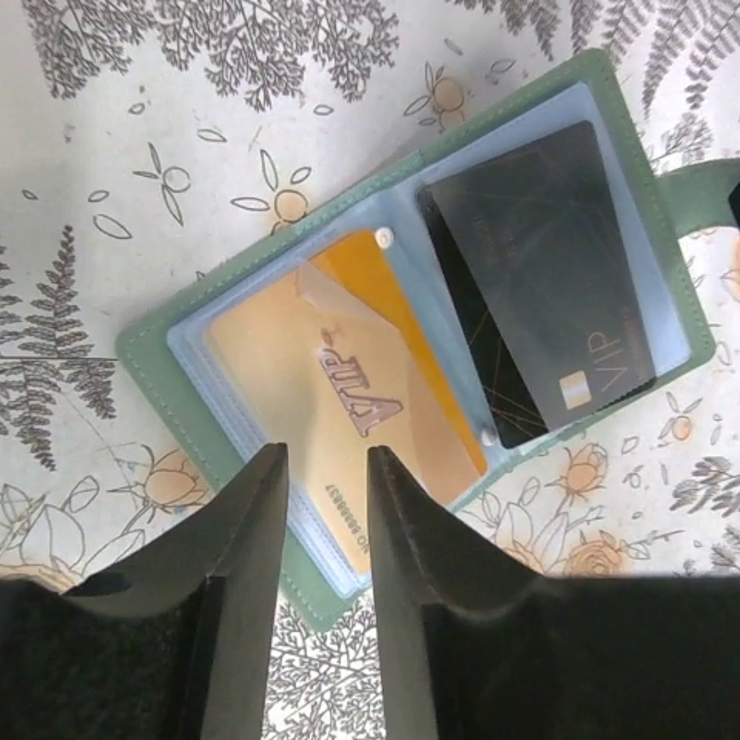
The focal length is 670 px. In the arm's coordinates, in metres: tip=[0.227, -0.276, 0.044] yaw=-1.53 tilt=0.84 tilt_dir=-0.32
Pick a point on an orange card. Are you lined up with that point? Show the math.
Orange card: pixel (358, 409)
Where the gripper would land, going straight down: (280, 431)
Error right in the image ≈ 0.022 m
Error up in the image ≈ 0.006 m
Image right, in the arm's axes = (cos(yaw), sin(yaw)) = (cos(-1.53), sin(-1.53)) = (0.041, -0.999)
Image up, in the arm's axes = (-sin(yaw), cos(yaw)) = (0.999, 0.041)
Move = error right · image right + error up · image up = 0.022 · (0.041, -0.999) + 0.006 · (0.999, 0.041) = (0.007, -0.022) m
New position = tip + move = (0.227, -0.276) + (0.007, -0.022) = (0.234, -0.298) m
Length of the move = √(0.007² + (-0.022)²) = 0.023 m
Lined up (within 0.02 m)? 0.023 ≥ 0.02, so no
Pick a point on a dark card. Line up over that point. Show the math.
Dark card: pixel (543, 293)
Where the gripper would land, going straight down: (280, 431)
Error right in the image ≈ 0.075 m
Error up in the image ≈ 0.038 m
Image right, in the arm's axes = (cos(yaw), sin(yaw)) = (cos(-1.53), sin(-1.53)) = (0.041, -0.999)
Image up, in the arm's axes = (-sin(yaw), cos(yaw)) = (0.999, 0.041)
Move = error right · image right + error up · image up = 0.075 · (0.041, -0.999) + 0.038 · (0.999, 0.041) = (0.041, -0.073) m
New position = tip + move = (0.227, -0.276) + (0.041, -0.073) = (0.268, -0.349) m
Length of the move = √(0.041² + (-0.073)²) = 0.084 m
Already lined up (within 0.02 m)? 0.084 ≥ 0.02, so no
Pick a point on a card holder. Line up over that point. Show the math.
Card holder: pixel (403, 285)
Where the gripper would land, going straight down: (280, 431)
Error right in the image ≈ 0.035 m
Error up in the image ≈ 0.041 m
Image right, in the arm's axes = (cos(yaw), sin(yaw)) = (cos(-1.53), sin(-1.53)) = (0.041, -0.999)
Image up, in the arm's axes = (-sin(yaw), cos(yaw)) = (0.999, 0.041)
Move = error right · image right + error up · image up = 0.035 · (0.041, -0.999) + 0.041 · (0.999, 0.041) = (0.042, -0.033) m
New position = tip + move = (0.227, -0.276) + (0.042, -0.033) = (0.269, -0.309) m
Length of the move = √(0.042² + (-0.033)²) = 0.053 m
Already lined up (within 0.02 m)? 0.053 ≥ 0.02, so no
